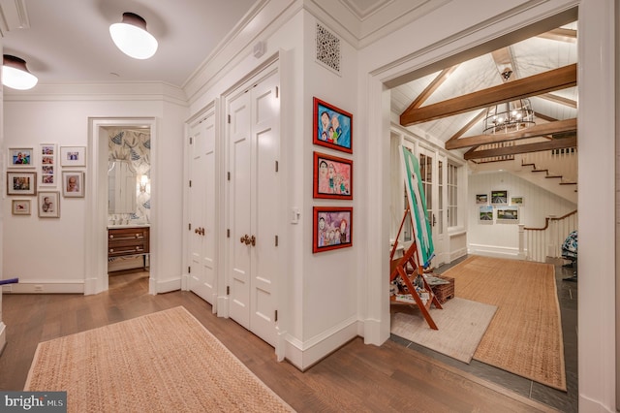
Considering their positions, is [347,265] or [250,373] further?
[347,265]

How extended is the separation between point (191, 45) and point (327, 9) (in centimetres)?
170

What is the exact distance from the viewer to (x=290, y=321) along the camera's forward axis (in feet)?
6.77

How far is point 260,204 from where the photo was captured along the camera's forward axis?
2389mm

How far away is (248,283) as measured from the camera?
2.55 metres

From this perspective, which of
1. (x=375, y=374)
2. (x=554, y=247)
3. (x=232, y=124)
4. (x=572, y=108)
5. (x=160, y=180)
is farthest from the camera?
(x=554, y=247)

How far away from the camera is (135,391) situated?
5.57ft

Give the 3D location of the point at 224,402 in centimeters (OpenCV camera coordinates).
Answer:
(-55, 126, 161)

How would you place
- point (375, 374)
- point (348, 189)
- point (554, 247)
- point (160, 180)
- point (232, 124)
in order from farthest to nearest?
1. point (554, 247)
2. point (160, 180)
3. point (232, 124)
4. point (348, 189)
5. point (375, 374)

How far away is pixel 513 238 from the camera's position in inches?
305

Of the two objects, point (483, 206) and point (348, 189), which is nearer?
point (348, 189)

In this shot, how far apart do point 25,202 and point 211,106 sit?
124 inches

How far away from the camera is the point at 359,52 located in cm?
244

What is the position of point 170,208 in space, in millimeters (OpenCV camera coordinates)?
(-2121, 37, 3824)

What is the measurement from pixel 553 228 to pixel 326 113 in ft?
25.7

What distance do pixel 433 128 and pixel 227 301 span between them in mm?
4950

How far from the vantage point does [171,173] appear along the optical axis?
3.85m

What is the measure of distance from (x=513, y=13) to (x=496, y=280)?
4182mm

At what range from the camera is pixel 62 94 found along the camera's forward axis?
3.67 m

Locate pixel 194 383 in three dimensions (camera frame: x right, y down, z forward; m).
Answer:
(-0.82, 1.26, 1.78)

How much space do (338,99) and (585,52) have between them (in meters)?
1.55

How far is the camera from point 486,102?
356 cm

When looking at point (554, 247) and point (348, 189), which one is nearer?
point (348, 189)
